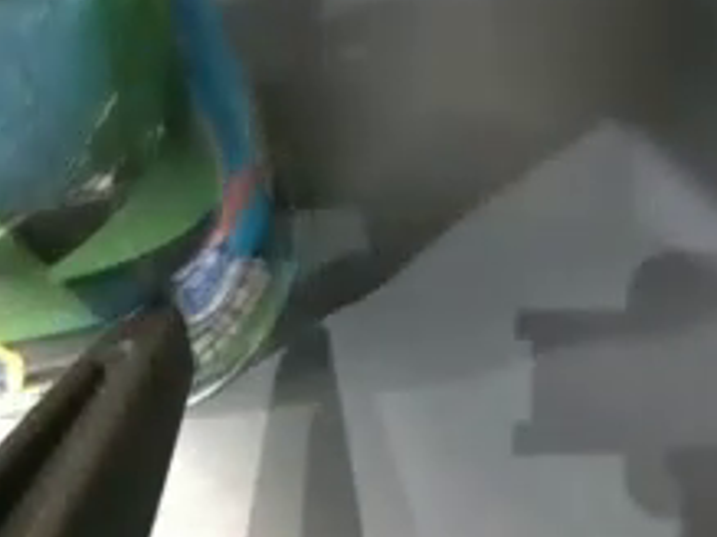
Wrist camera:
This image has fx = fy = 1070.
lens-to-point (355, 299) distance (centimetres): 19
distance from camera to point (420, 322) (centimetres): 19
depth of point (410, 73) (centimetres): 21
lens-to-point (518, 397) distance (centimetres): 19
